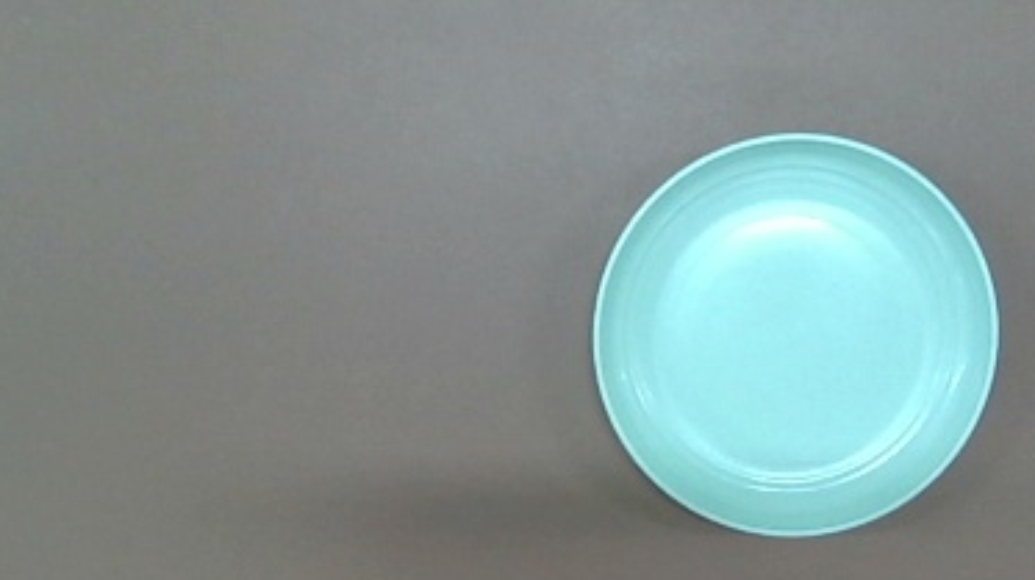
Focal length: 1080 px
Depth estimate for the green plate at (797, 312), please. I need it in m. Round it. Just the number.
0.54

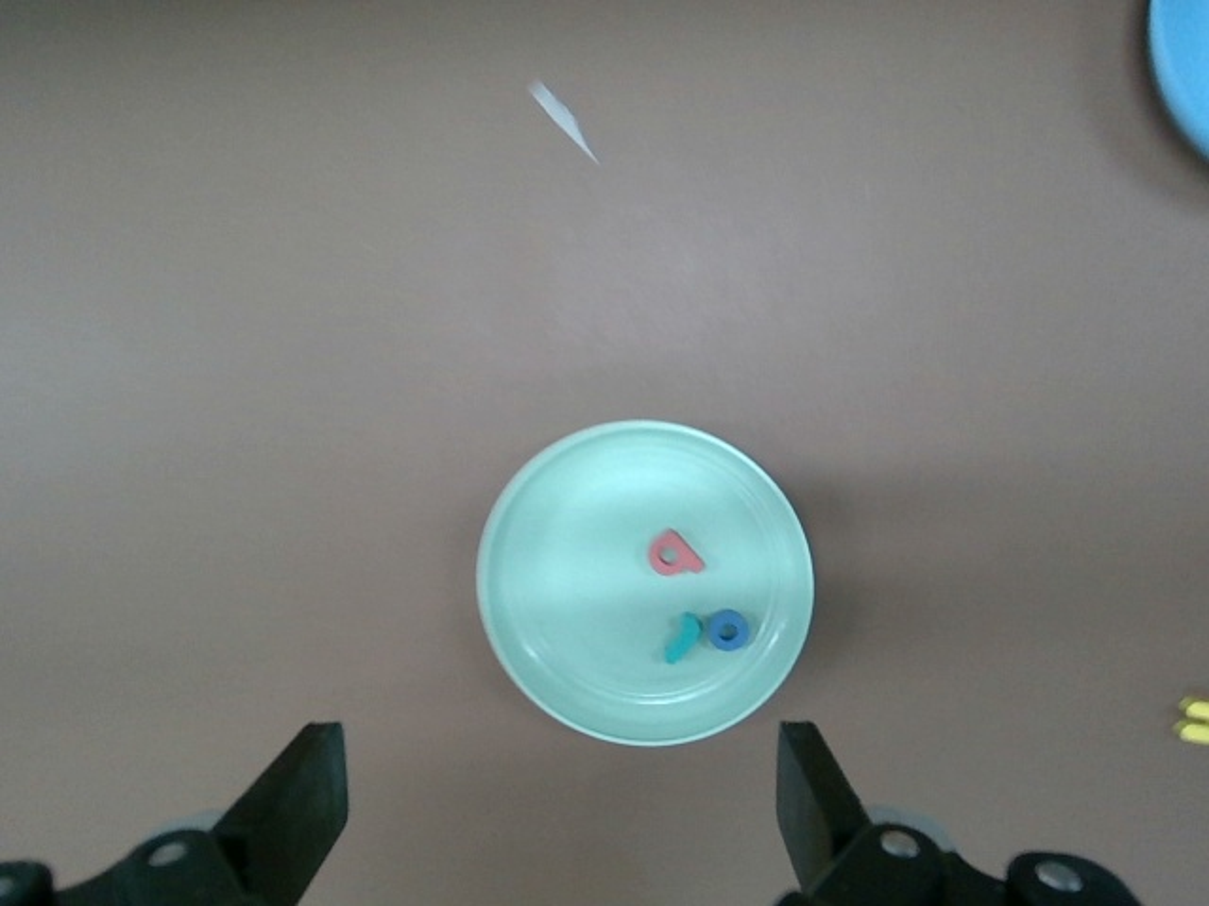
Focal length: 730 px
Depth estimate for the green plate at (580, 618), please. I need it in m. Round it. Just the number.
0.45

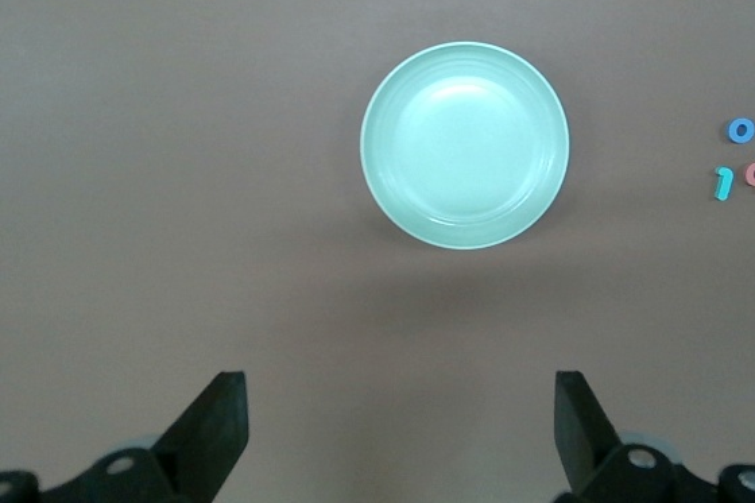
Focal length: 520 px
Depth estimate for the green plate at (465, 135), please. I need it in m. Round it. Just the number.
0.51

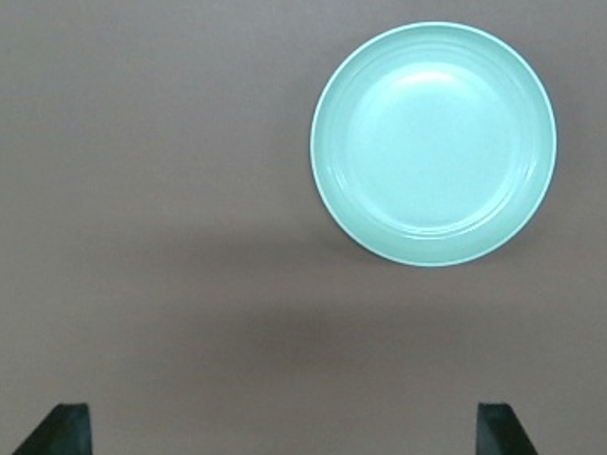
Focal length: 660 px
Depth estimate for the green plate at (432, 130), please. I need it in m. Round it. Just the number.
0.54

